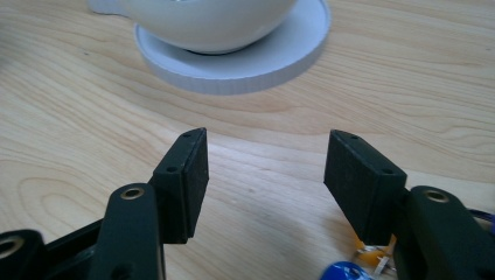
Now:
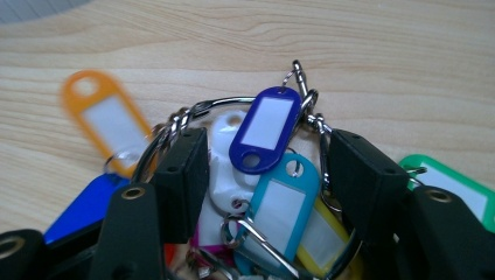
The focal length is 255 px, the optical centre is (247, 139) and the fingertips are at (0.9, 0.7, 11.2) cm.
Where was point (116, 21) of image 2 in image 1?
[313, 105]
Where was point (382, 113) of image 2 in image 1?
out of view
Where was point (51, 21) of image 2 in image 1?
[257, 97]
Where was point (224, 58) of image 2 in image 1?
[427, 160]
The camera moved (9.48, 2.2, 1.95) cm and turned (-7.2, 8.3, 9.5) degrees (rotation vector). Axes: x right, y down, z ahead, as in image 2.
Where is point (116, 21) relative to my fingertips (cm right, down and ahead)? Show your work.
Same point in image 1: (313, 105)
Lens distortion: small
With the camera's turn undone = (313, 105) rotated by (7.2, -8.3, -9.5) degrees = (267, 66)
Disparity in x = 267 − 116 = 151 px
Pixels from centre = 267 − 247 = 20 px
Depth = (focal length × move right − pixels from centre × move ahead) / disparity = (255 × 9.48 − 20 × 1.95) / 151 = (2417.4 − 39) / 151 = 2378.4 / 151 = 15.8 cm
Right of the camera = (x − centre x) × depth / focal length = (116 − 247) × 15.8 / 255 = -8.1 cm
Down from the camera = (y − centre y) × depth / focal length = (21 − 139) × 15.8 / 255 = -7.3 cm
From the fingertips = (right, down, depth) − fingertips = (-8.1, -7.3, 15.8) − (0.9, 0.7, 11.2) = (-9.0, -8.0, 4.6) cm
Between the fingers? no
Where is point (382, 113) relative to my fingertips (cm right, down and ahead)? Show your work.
Same point in image 1: out of view, so can't triangulate
Estimated depth ≈ 12.6 cm
Right of the camera = (x − centre x) × depth / focal length = (382 − 247) × 12.6 / 255 = 6.7 cm
Down from the camera = (y − centre y) × depth / focal length = (113 − 139) × 12.6 / 255 = -1.3 cm
From the fingertips = (right, down, depth) − fingertips = (6.7, -1.3, 12.6) − (0.9, 0.7, 11.2) = (5.8, -2.0, 1.4) cm
Between the fingers? no
